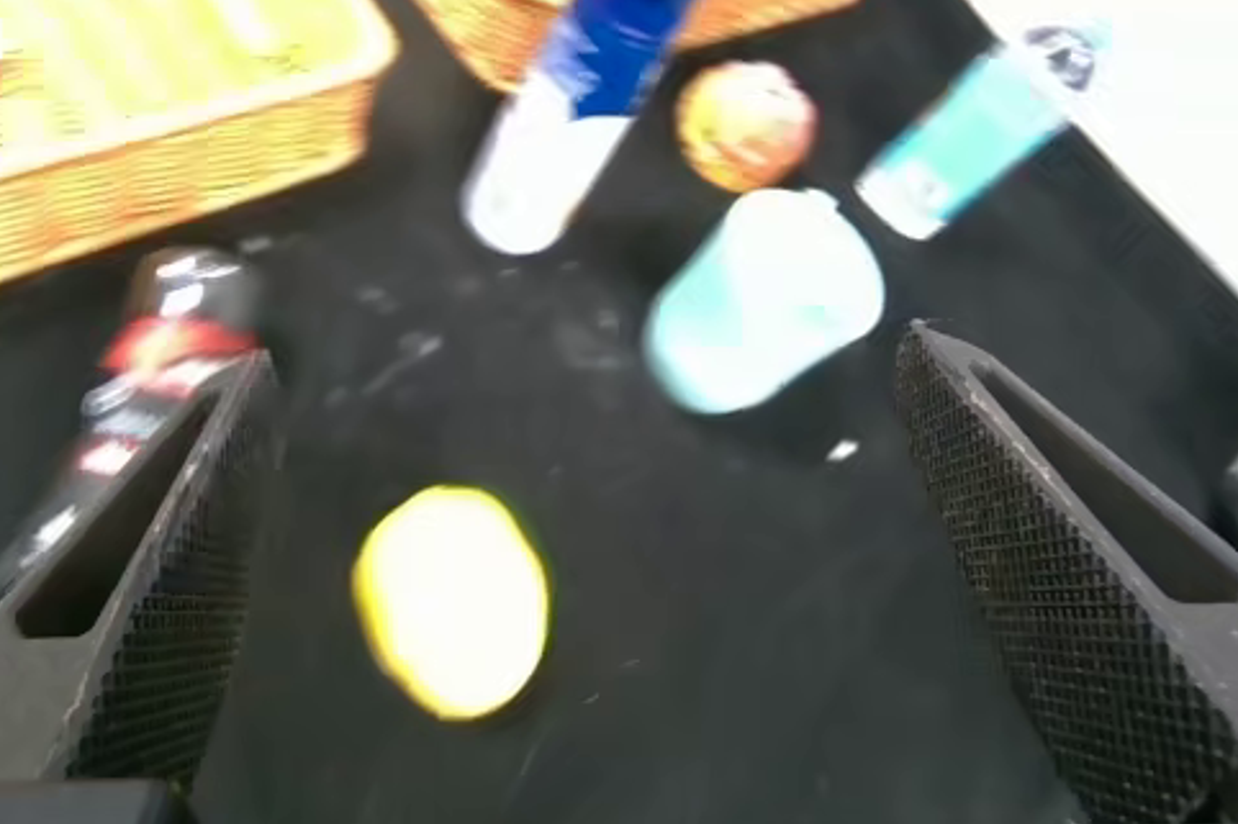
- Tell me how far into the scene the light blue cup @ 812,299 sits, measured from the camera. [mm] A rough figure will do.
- about 395 millimeters
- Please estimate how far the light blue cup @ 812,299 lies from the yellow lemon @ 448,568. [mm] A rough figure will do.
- about 223 millimeters
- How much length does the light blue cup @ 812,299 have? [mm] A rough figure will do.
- about 115 millimeters
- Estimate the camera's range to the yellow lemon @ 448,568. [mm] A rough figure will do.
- about 288 millimeters
